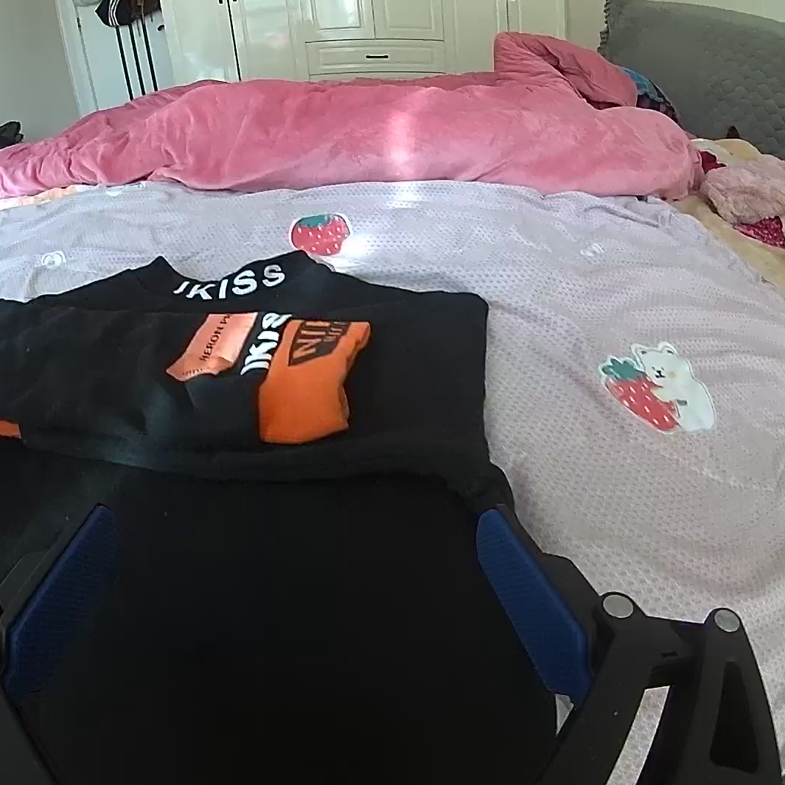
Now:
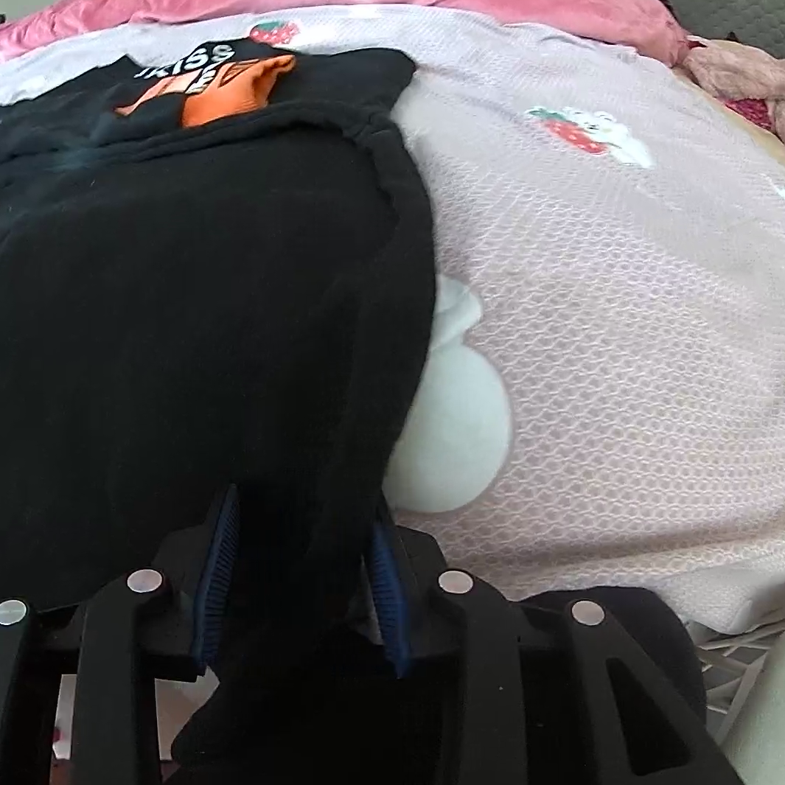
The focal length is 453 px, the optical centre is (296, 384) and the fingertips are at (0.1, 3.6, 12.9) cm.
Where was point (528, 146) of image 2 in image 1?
[614, 446]
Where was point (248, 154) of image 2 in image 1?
[349, 520]
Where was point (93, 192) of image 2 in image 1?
[168, 534]
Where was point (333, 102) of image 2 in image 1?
[434, 442]
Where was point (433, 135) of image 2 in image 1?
[528, 453]
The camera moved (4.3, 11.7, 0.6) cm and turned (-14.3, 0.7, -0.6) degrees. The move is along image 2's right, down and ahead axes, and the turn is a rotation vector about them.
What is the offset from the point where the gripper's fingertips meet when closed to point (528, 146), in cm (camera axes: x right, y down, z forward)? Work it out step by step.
In image 1: (614, 446)
Lens distortion: too large to triangulate
Estimated depth ≈ 20.4 cm
Right of the camera ≈ 13.0 cm
Down from the camera ≈ -13.3 cm
Offset = (right, down, depth) − fingertips = (13.0, -13.3, 20.4) − (0.1, 3.6, 12.9) = (12.9, -16.9, 7.5) cm
If I closed now, would that point be between the fingertips? no
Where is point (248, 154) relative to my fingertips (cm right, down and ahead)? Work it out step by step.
In image 1: (349, 520)
Lens distortion: too large to triangulate
Estimated depth ≈ 19.2 cm
Right of the camera ≈ -2.3 cm
Down from the camera ≈ -10.8 cm
Offset = (right, down, depth) − fingertips = (-2.3, -10.8, 19.2) − (0.1, 3.6, 12.9) = (-2.4, -14.4, 6.3) cm
If I closed now, would that point be between the fingertips? no
